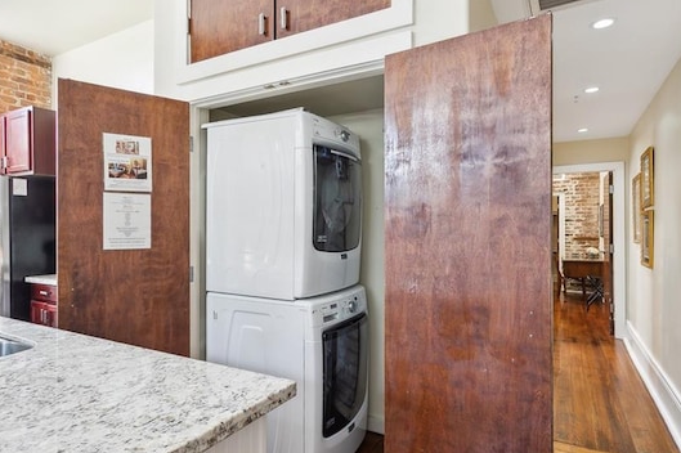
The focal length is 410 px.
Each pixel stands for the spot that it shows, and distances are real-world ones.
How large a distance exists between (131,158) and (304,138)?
88cm

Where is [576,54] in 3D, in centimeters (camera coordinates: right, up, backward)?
(165, 121, -287)

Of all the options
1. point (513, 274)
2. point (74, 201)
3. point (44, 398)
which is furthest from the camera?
point (74, 201)

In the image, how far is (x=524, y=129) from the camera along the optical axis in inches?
53.1

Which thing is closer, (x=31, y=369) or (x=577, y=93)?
(x=31, y=369)

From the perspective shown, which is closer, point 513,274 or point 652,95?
point 513,274

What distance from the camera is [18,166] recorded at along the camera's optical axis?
131 inches

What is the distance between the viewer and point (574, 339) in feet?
15.9

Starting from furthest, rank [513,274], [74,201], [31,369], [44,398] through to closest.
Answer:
[74,201], [513,274], [31,369], [44,398]

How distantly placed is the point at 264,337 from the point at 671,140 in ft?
10.5

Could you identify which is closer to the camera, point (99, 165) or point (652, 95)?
point (99, 165)

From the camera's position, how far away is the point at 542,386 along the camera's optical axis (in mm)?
1325

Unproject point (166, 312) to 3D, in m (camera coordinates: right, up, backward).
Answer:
(-0.93, -0.46, -2.21)

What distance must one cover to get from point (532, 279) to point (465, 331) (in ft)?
0.95

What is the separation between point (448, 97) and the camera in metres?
1.48

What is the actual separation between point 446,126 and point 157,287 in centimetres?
165

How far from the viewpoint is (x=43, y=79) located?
4.20m

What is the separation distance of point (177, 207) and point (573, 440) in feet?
9.00

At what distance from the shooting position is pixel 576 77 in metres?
3.28

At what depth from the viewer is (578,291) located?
8.11 meters

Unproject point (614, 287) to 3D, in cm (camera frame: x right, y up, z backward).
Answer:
(334, -74, -501)

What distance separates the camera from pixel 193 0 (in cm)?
227

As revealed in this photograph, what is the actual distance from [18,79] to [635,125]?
21.2 feet
